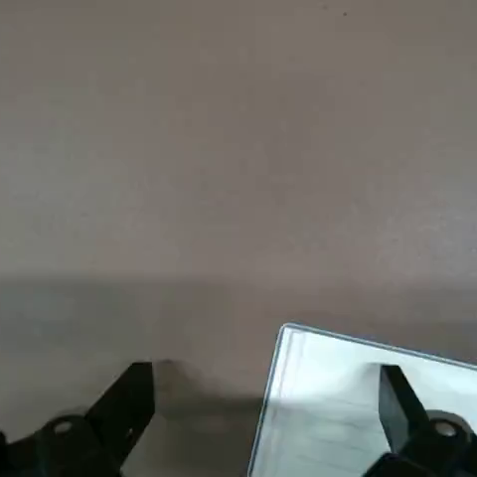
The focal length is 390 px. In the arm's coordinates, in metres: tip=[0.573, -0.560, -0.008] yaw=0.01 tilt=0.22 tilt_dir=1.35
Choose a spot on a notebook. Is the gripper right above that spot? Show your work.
Notebook: pixel (319, 429)
Spot straight below the gripper: (268, 369)
Error right in the image ≈ 0.020 m
Error up in the image ≈ -0.020 m
Image right, in the arm's axes = (cos(yaw), sin(yaw)) = (cos(0.01), sin(0.01)) = (1.000, 0.010)
Image up, in the arm's axes = (-sin(yaw), cos(yaw)) = (-0.010, 1.000)
Move = error right × image right + error up × image up = 0.020 × (1.000, 0.010) + (-0.020) × (-0.010, 1.000) = (0.020, -0.020) m
Target = tip + move = (0.573, -0.560) + (0.020, -0.020) = (0.593, -0.580) m
Length of the move = √(0.020² + (-0.020)²) = 0.028 m
Lined up (within 0.02 m)? 0.028 ≥ 0.02, so no
